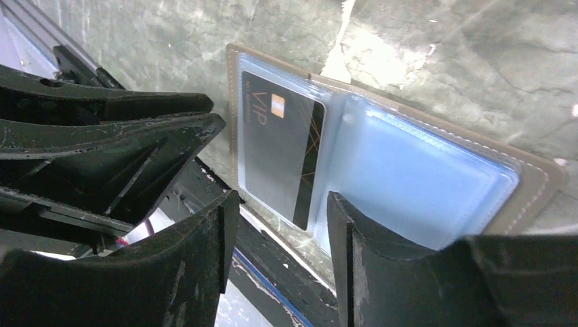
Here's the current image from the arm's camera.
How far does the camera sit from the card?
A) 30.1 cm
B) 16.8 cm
B)
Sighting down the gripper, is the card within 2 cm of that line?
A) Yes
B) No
A)
